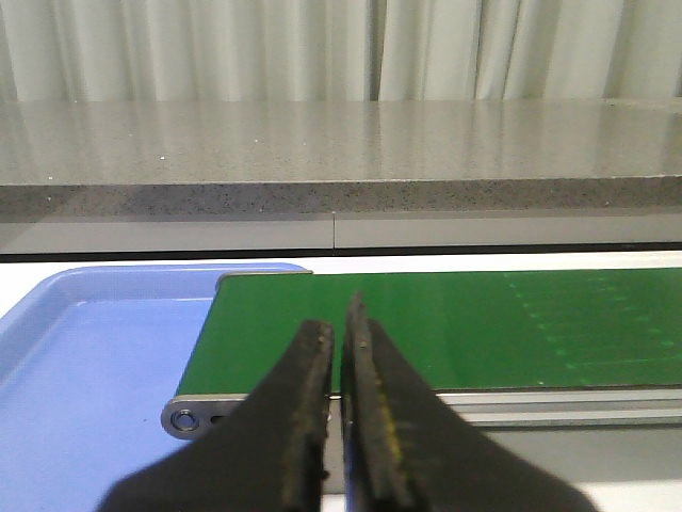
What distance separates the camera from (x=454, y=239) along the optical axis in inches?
24.84

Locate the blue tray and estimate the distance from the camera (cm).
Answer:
[86, 373], 42.4 cm

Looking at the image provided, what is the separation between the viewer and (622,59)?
3.876 ft

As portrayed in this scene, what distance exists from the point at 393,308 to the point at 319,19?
0.911m

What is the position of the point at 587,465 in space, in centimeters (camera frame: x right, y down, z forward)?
(15.7, 14.9, 33.6)

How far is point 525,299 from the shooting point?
1.312 ft

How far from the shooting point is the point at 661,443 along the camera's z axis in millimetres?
337

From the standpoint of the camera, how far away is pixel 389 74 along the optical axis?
1179 mm

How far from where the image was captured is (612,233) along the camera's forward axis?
0.632 meters

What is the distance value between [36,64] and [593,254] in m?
1.149

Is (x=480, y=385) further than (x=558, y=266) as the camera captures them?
No

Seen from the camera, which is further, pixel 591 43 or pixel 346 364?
pixel 591 43

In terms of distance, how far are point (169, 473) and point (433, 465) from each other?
31 millimetres

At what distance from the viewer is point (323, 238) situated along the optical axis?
24.94 inches

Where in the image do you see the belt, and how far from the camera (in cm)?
(448, 325), 36.7 cm

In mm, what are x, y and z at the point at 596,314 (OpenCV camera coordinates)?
(183, 59, 379)

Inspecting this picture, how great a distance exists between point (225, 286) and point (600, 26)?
1.089 metres

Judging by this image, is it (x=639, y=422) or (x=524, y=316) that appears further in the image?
(x=524, y=316)

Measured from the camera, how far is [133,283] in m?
0.531
